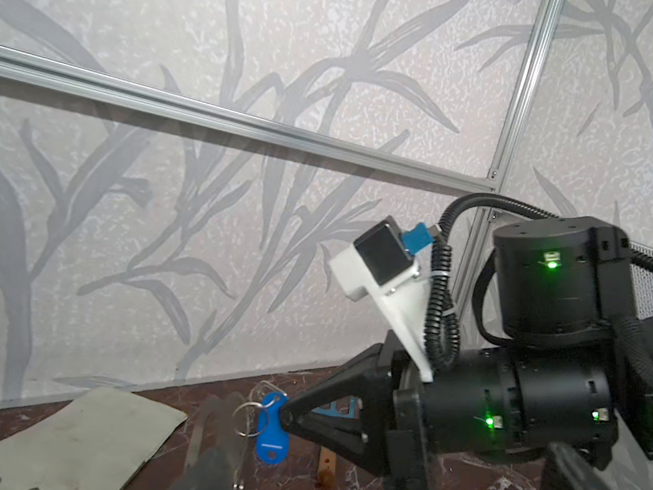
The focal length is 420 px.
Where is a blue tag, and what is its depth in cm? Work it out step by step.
Pixel: (271, 440)
Edge pixels: (270, 464), (276, 392)
Apparent size = √((276 - 270)² + (464 - 392)²) = 72 px
Real size ≈ 4.7 cm
Distance from the camera = focal length · real size / apparent size = 420 · 4.7 / 72 = 27.4 cm
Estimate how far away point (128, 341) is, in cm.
62.4
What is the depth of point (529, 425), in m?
0.24
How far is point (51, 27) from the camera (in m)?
0.48
